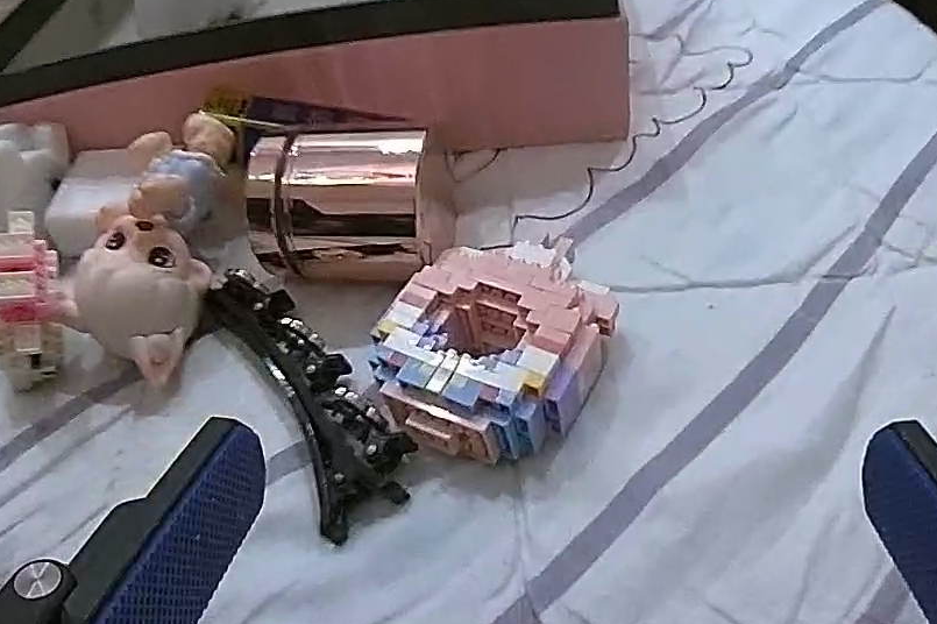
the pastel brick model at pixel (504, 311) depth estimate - 17.1 centimetres
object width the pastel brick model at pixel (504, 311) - 5.3 centimetres
